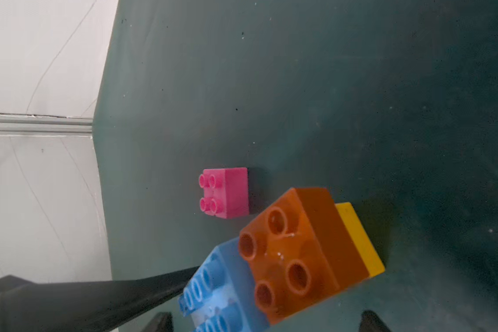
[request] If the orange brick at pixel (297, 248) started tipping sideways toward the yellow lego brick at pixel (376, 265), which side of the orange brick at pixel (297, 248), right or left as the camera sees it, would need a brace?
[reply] right
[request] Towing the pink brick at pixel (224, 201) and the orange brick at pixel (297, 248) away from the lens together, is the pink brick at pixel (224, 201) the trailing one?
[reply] no
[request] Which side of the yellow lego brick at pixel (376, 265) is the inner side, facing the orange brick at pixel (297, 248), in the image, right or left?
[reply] left
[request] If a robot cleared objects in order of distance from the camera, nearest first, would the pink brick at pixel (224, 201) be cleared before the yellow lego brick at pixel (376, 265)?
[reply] no
